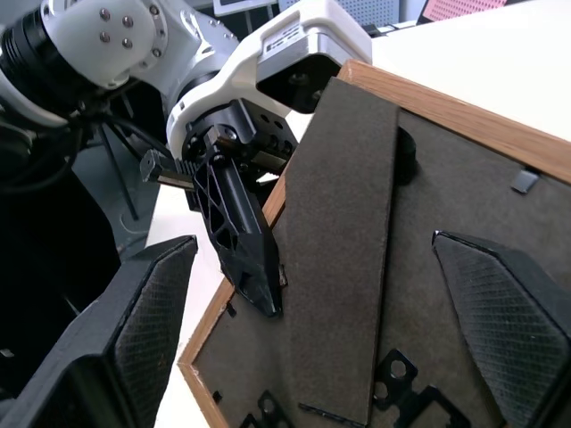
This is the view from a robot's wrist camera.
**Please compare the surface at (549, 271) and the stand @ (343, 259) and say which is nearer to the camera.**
the surface at (549, 271)

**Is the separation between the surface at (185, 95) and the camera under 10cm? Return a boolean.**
false

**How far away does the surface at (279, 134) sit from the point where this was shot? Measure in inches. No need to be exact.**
7in

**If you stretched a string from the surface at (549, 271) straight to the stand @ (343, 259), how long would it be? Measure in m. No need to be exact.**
0.05m

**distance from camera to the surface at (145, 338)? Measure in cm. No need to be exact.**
7cm

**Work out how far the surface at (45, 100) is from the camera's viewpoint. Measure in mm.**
205mm

